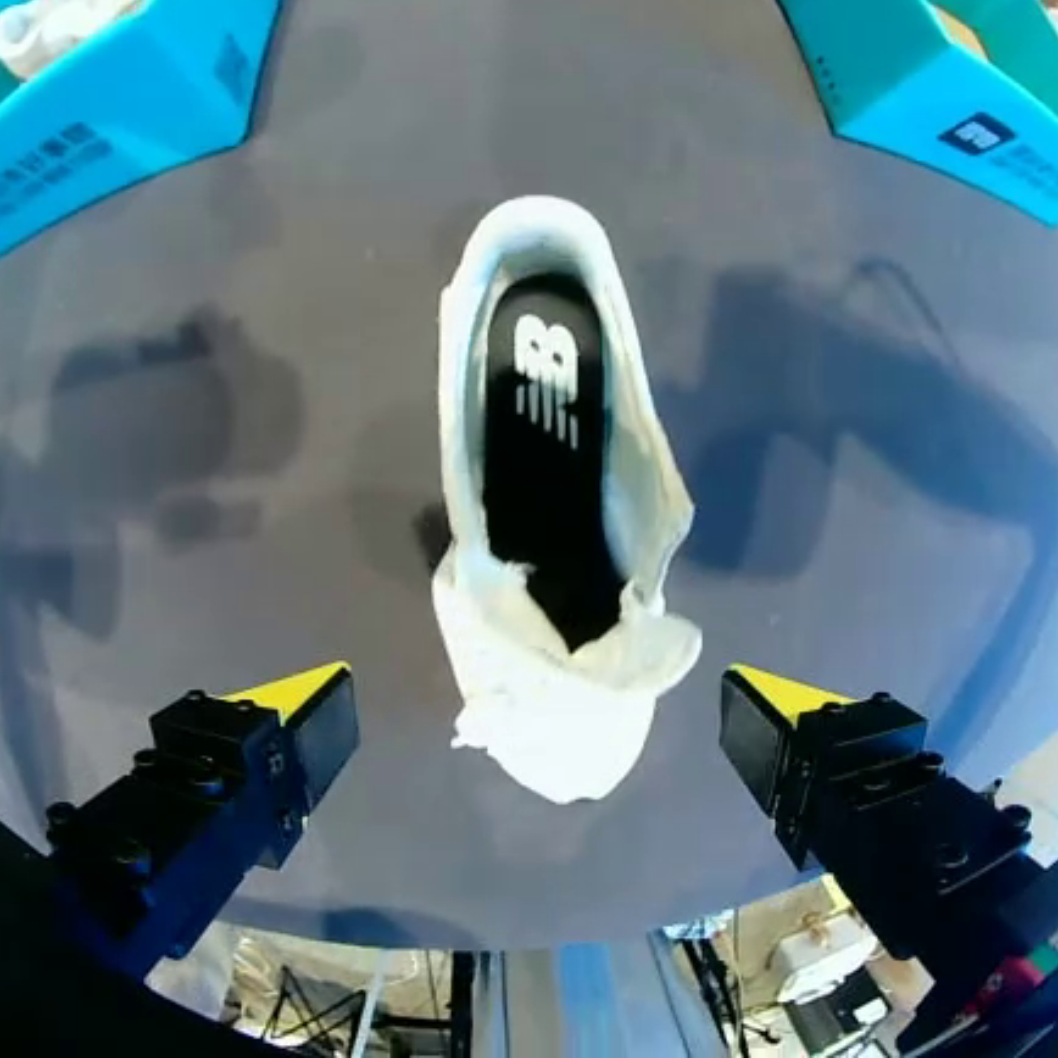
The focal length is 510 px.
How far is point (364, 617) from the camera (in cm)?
27.2
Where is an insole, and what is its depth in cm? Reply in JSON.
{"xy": [547, 422], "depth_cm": 23.0}
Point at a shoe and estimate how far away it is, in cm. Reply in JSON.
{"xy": [564, 491], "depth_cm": 23.4}
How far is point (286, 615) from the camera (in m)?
0.268
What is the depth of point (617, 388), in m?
0.197
